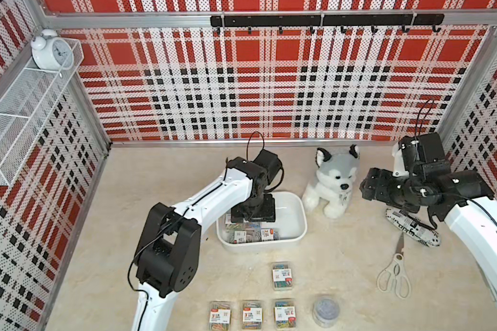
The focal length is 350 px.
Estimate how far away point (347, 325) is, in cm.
84.9
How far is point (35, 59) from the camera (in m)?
0.821
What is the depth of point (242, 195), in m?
0.689
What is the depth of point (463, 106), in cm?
111.1
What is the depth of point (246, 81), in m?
1.109
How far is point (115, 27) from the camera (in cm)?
95.3
